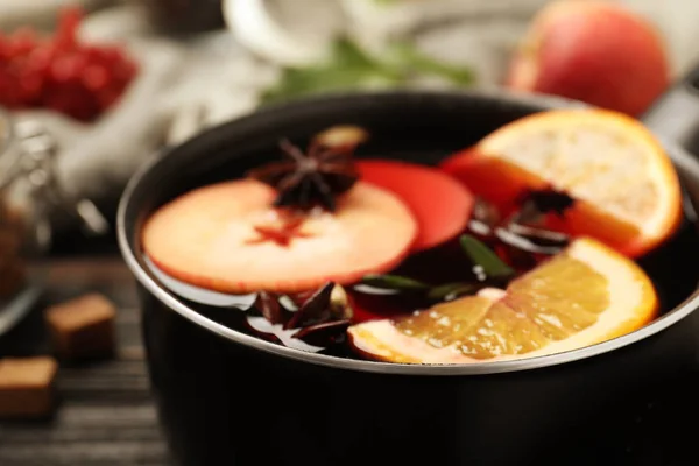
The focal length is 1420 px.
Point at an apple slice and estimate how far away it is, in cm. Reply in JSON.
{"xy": [275, 238], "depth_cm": 35.1}
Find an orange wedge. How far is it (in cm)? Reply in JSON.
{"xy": [523, 312], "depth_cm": 31.9}
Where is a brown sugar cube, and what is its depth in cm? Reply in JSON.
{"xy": [83, 327], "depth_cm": 41.1}
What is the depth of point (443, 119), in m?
0.405
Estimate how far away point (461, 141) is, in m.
0.406
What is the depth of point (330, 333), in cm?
31.6
